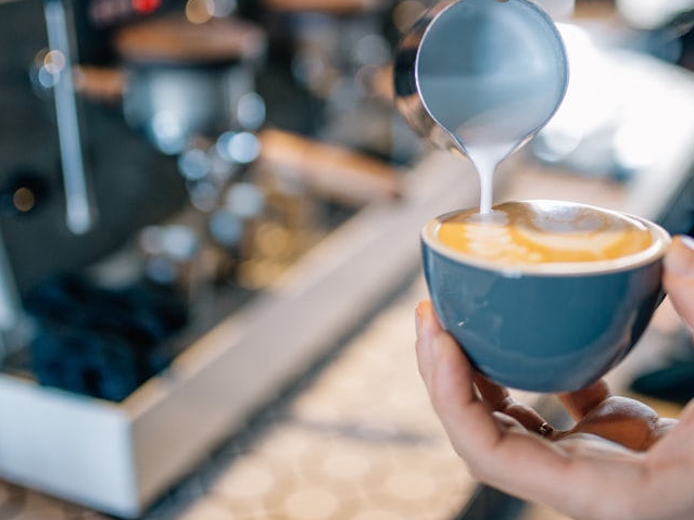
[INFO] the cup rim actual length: 93 mm
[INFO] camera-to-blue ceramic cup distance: 529 mm
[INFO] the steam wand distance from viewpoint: 865 mm
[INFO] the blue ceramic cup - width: 92 mm
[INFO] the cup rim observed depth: 531 mm
